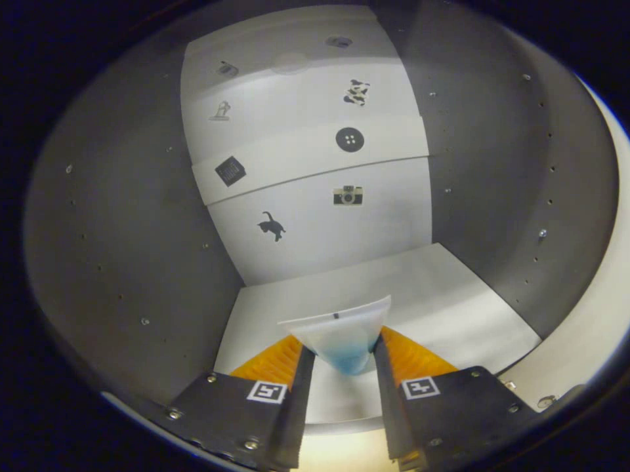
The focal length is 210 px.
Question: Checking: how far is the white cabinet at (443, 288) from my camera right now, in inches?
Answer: 9.3 in

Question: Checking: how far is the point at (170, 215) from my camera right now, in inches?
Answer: 8.6 in

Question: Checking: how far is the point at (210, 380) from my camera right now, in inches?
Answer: 2.6 in

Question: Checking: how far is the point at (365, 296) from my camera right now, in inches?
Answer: 10.6 in

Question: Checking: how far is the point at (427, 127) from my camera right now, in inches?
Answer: 10.0 in

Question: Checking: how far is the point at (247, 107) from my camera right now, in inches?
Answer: 9.7 in

